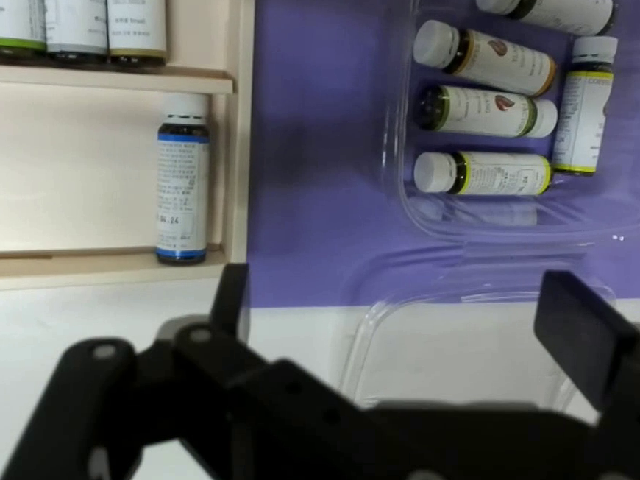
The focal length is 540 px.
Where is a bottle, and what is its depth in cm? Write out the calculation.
Pixel: (474, 56)
Edge pixels: (477, 82), (491, 36)
Apparent size = sqrt((491 - 477)^2 + (82 - 36)^2) = 48 px
Actual size: about 2.4 cm
Distance = focal length * actual size / apparent size = 540 * 2.4 / 48 = 27.0 cm
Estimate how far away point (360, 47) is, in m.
0.28
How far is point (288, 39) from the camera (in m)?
0.27
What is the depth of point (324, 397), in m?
0.09
